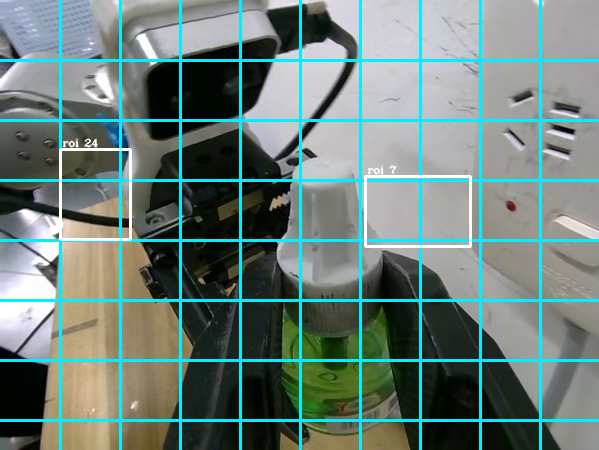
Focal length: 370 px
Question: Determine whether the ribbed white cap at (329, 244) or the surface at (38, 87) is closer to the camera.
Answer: ribbed white cap at (329, 244)

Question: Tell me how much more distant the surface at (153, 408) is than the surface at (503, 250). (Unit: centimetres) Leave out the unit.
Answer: 16.1

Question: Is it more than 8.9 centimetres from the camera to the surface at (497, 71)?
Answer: Yes.

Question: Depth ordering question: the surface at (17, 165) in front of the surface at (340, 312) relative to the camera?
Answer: No.

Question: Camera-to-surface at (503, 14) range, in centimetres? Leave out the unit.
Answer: 10.6

